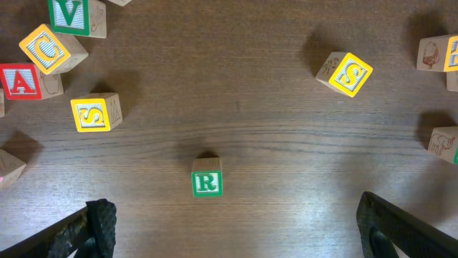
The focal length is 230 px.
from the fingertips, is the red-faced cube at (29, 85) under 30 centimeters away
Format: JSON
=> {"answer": true}
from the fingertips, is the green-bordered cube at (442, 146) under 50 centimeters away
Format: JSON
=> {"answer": true}
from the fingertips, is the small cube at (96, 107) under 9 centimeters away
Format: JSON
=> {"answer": false}
